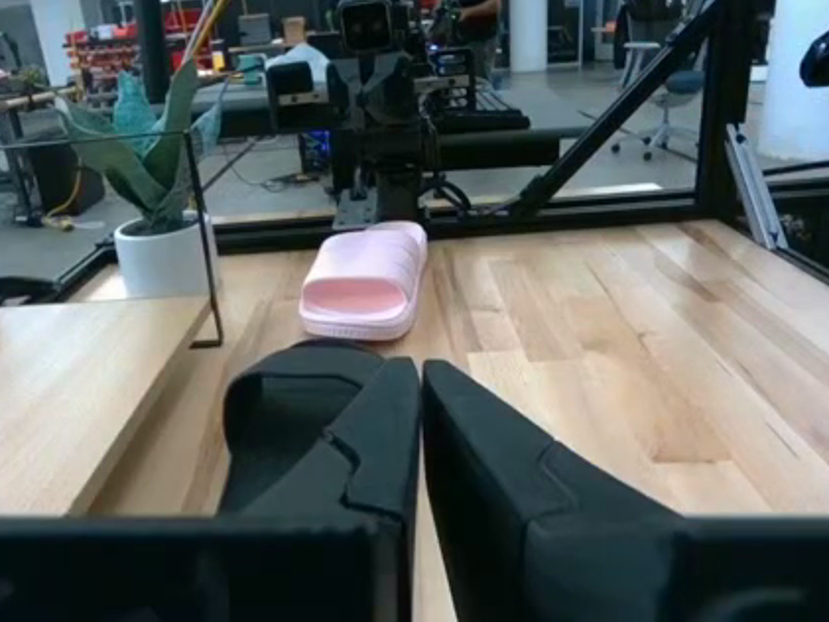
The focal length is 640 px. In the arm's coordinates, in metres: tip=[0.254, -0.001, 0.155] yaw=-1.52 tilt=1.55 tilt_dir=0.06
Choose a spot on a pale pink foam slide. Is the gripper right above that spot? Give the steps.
Pale pink foam slide: pixel (361, 288)
Going straight down, the gripper lands: below the picture
Gap right in the picture: about -0.026 m
Gap up in the picture: about 0.410 m
Picture right, in the arm's axes = (cos(yaw), sin(yaw)) = (cos(-1.52), sin(-1.52)) = (0.051, -0.999)
Picture up, in the arm's axes = (-sin(yaw), cos(yaw)) = (0.999, 0.051)
Move = gap right * picture right + gap up * picture up = -0.026 * (0.051, -0.999) + 0.410 * (0.999, 0.051) = (0.408, 0.047) m
New position = tip + move = (0.254, -0.001) + (0.408, 0.047) = (0.662, 0.046) m
Distance to move = sqrt(0.408^2 + 0.047^2) = 0.411 m
Lined up (within 0.02 m)? 0.411 >= 0.02, so no
